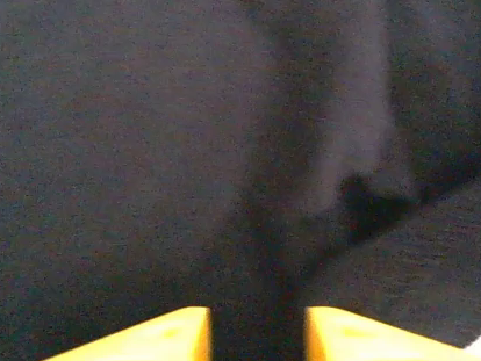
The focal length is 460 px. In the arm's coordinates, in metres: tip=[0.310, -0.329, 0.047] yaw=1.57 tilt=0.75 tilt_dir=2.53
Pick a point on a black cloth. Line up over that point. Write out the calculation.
Black cloth: at (255, 100)
Going straight down, the gripper lands at: (225, 317)
Error right in the image ≈ 0.008 m
Error up in the image ≈ 0.053 m
Image right, in the arm's axes = (cos(yaw), sin(yaw)) = (cos(1.57), sin(1.57)) = (0.001, 1.000)
Image up, in the arm's axes = (-sin(yaw), cos(yaw)) = (-1.000, 0.001)
Move = error right × image right + error up × image up = 0.008 × (0.001, 1.000) + 0.053 × (-1.000, 0.001) = (-0.053, 0.008) m
New position = tip + move = (0.310, -0.329) + (-0.053, 0.008) = (0.257, -0.321) m
Length of the move = √((-0.053)² + 0.008²) = 0.054 m
Lined up to begin with (within 0.02 m)? 0.054 ≥ 0.02, so no
